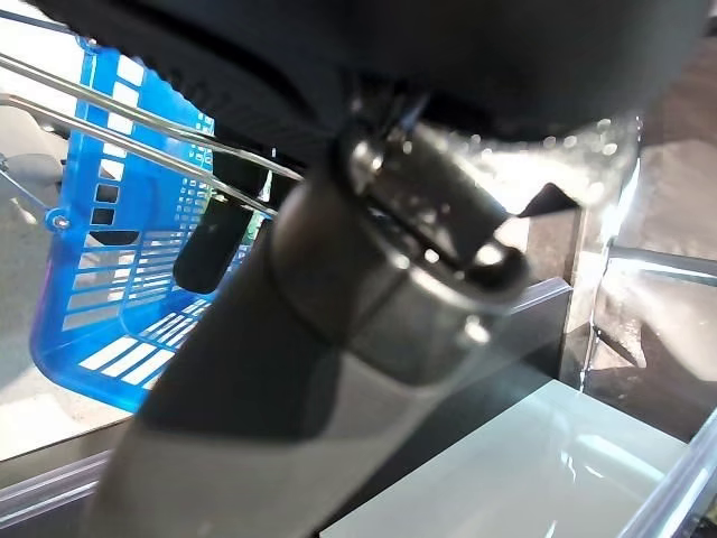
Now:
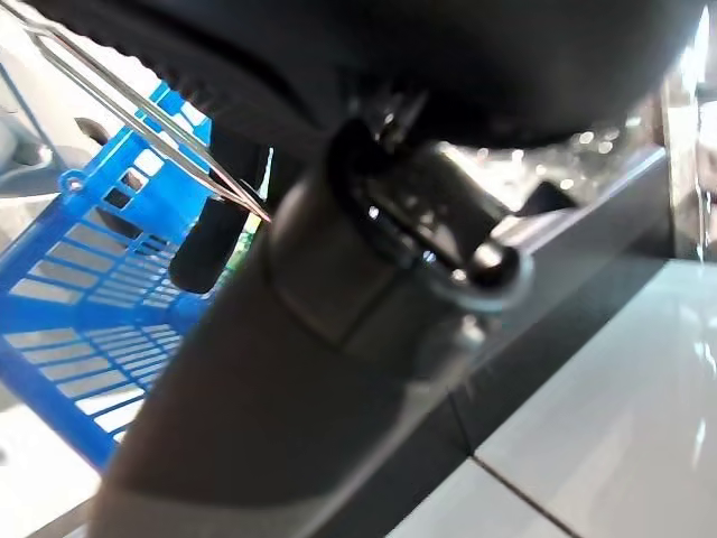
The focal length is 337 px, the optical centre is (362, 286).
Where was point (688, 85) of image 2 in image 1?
[604, 237]
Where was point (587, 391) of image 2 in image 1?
[443, 493]
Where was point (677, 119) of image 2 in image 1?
[586, 262]
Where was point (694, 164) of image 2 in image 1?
[592, 302]
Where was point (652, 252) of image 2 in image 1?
[538, 369]
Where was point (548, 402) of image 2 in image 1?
[405, 496]
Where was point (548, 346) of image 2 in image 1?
[421, 440]
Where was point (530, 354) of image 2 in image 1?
[402, 445]
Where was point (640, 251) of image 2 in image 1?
[527, 367]
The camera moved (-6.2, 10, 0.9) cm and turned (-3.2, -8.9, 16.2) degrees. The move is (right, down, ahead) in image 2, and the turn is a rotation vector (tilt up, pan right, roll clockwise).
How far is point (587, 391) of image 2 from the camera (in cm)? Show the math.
Same point in image 1: (443, 493)
Lens distortion: small
Corrected for the turn = (443, 493) rotated by (3.2, 8.9, -16.2) degrees = (552, 441)
Shift in y = 441 − 391 = 50 px
Pixels from centre = 441 − 286 = 155 px
Depth = (focal length × move down − pixels from centre × move ahead) ÷ shift = (337 × 10 − 155 × 0.9) ÷ 50 = (3370 − 139.5) ÷ 50 = 3230.5 ÷ 50 = 64.6 cm
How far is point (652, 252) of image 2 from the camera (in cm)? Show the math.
Same point in image 1: (538, 369)
Lens distortion: small
Corrected for the turn = (538, 369) rotated by (3.2, 8.9, -16.2) degrees = (625, 292)
Shift in y = 292 − 252 = 40 px
Pixels from centre = 292 − 286 = 6 px
Depth = (focal length × move down − pixels from centre × move ahead) ÷ shift = (337 × 10 − 6 × 0.9) ÷ 40 = (3370 − 5.4) ÷ 40 = 3364.6 ÷ 40 = 84.1 cm
